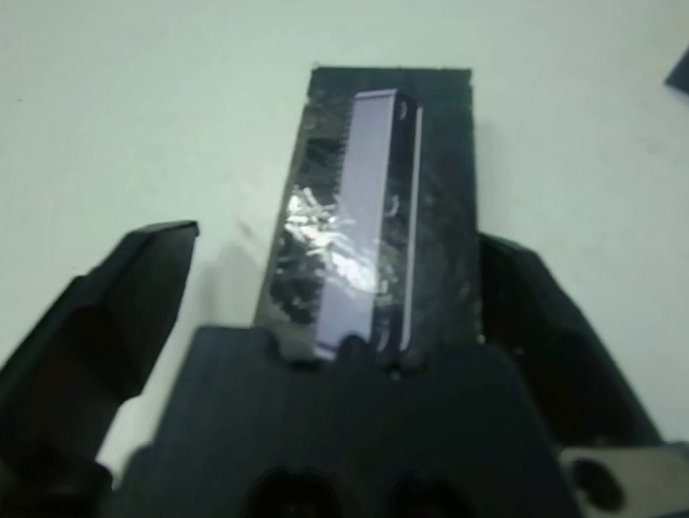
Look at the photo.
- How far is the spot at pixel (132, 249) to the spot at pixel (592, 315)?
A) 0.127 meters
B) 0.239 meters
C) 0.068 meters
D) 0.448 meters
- A
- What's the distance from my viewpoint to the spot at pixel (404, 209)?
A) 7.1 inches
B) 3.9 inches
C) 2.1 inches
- B
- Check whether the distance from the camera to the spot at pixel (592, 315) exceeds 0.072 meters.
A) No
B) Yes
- B
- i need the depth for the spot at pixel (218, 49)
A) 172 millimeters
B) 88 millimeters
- A
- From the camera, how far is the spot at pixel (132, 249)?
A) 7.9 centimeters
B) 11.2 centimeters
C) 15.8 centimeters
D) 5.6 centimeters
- A
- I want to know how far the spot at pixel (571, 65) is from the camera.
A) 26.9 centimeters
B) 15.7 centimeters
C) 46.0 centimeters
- B
